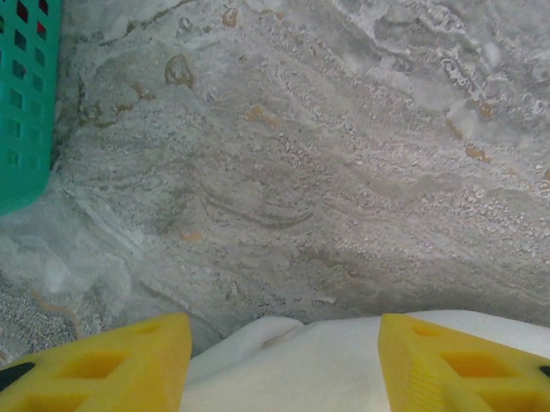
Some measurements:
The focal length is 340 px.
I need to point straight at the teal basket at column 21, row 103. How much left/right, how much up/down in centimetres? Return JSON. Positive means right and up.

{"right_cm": -9.8, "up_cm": 5.3}

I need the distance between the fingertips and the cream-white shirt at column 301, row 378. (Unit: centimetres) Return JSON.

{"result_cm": 5.7}

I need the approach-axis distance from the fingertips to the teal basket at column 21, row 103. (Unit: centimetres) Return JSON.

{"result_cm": 5.9}

